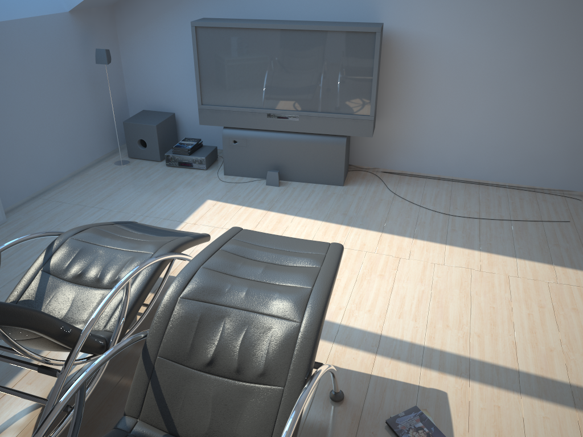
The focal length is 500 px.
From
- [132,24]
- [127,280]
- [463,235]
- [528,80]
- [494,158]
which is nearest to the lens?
[127,280]

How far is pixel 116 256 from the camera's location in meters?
2.78

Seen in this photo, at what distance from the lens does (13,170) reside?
4358 mm

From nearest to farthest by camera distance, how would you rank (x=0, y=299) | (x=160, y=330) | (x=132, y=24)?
(x=160, y=330), (x=0, y=299), (x=132, y=24)

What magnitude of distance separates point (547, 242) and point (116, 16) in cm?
469

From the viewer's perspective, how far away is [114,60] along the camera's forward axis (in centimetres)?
542

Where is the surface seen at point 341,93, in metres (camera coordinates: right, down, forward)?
(0.45, -1.12, 4.51)

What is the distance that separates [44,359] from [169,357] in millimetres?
476

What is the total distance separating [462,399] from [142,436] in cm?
156

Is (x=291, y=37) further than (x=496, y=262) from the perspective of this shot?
Yes

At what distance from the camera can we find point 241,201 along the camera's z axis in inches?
180

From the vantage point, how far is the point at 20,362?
2.06 metres

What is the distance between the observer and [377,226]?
4.15 meters

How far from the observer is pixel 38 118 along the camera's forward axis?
4544 mm

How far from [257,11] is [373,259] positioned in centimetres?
272

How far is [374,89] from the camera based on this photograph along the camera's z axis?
4.42 metres

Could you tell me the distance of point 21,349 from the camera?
6.05ft

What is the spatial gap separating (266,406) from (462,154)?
3658mm

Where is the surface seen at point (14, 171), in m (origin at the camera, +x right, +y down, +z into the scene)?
(-2.40, -0.41, 4.37)

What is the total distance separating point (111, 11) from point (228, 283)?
4202mm

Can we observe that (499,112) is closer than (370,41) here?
No

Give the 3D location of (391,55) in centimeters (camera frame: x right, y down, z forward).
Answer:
(92, -150, 464)

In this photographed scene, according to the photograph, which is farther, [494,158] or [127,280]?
[494,158]
